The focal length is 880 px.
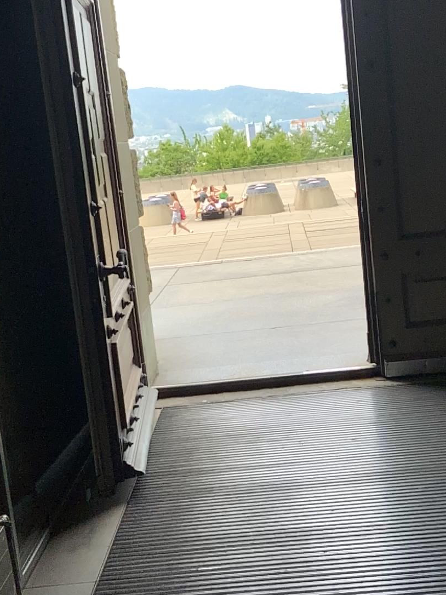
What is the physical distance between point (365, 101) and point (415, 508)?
2347 mm

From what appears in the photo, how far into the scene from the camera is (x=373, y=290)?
16.1 feet

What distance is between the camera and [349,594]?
2.75m

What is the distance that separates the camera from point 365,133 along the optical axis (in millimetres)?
4756

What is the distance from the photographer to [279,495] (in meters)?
3.55

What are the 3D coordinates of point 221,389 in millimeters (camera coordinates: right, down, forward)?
(-8, 518, 4971)

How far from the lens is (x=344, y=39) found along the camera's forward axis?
15.7ft

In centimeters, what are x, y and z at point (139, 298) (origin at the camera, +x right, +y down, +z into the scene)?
(-47, 1, 494)

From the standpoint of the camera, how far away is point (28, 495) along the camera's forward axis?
3.56 meters

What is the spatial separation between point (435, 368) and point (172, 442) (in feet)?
5.25

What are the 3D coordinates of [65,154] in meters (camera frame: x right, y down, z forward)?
(-0.62, -0.56, 3.44)

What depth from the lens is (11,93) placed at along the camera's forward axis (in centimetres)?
412

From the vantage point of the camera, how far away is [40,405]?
4381 mm

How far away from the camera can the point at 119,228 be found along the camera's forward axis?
16.0ft
